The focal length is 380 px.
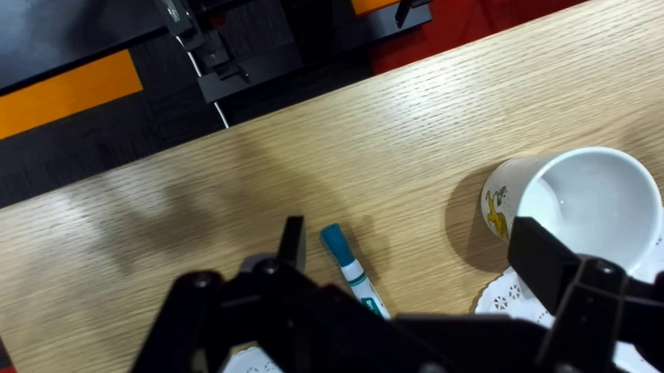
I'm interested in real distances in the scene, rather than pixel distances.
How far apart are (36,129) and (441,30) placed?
44.13 inches

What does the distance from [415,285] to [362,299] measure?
0.168 ft

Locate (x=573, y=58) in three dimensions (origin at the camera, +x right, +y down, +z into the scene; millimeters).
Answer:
(200, -108, 318)

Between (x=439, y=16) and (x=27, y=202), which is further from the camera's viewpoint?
(x=439, y=16)

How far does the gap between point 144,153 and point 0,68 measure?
30.89 inches

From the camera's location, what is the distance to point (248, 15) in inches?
38.75

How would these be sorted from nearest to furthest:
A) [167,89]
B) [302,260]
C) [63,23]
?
[302,260] < [63,23] < [167,89]

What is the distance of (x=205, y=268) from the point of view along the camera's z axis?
0.340 meters

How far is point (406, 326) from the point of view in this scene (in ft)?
0.288

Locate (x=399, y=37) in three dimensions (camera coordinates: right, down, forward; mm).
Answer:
(172, -402, 1016)

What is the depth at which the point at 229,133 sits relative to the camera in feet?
1.044

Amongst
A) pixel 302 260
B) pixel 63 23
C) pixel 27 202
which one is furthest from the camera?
pixel 27 202

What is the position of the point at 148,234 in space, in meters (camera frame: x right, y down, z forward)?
(-0.160, 0.041, 0.327)

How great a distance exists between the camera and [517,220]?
153 mm

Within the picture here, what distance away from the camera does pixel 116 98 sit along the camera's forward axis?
1012 millimetres

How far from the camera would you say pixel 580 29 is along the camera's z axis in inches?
12.44

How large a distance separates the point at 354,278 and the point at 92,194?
232 mm

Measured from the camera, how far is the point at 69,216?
32.3 centimetres

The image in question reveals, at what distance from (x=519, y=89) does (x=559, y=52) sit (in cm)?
4.4

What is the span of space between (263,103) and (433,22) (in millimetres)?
512

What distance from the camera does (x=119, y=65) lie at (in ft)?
3.263

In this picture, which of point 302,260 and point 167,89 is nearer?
point 302,260

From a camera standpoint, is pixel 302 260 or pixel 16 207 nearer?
pixel 302 260
